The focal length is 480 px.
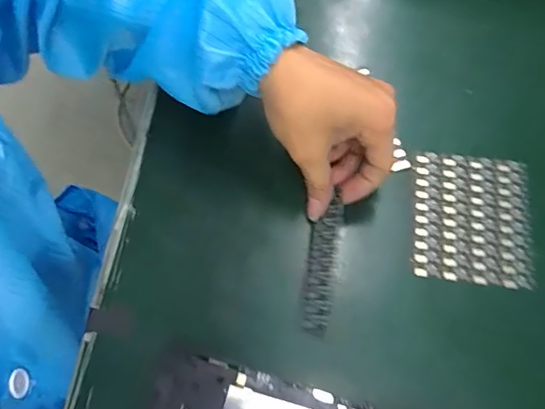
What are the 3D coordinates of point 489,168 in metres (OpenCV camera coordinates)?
(0.162, -0.026, 0.369)

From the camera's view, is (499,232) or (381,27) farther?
(381,27)

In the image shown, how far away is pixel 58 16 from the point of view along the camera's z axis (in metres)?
0.342

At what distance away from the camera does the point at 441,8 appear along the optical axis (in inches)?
18.10

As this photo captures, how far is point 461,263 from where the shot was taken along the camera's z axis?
33.9cm

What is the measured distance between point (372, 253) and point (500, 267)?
87mm

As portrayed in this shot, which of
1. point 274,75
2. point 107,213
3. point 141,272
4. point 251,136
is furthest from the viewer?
point 107,213

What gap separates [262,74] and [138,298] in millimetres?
172

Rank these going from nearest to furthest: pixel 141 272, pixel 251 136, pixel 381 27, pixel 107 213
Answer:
1. pixel 141 272
2. pixel 251 136
3. pixel 381 27
4. pixel 107 213

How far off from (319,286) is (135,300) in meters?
0.128

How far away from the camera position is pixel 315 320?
314 millimetres

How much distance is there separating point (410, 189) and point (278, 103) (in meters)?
0.127

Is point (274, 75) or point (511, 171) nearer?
point (274, 75)

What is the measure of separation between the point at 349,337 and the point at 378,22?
0.309 meters

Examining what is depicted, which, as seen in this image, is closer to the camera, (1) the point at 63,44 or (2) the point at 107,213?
(1) the point at 63,44

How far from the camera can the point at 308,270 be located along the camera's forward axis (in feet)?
1.091

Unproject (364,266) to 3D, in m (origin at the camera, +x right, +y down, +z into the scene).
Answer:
(0.064, 0.044, 0.339)

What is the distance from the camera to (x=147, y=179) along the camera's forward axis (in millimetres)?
370

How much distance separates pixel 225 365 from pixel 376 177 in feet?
0.512

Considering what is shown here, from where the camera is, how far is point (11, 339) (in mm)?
309

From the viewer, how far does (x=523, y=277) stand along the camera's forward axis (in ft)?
1.098

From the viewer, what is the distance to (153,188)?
368mm

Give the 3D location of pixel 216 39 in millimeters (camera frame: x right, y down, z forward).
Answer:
(-34, -99, 291)
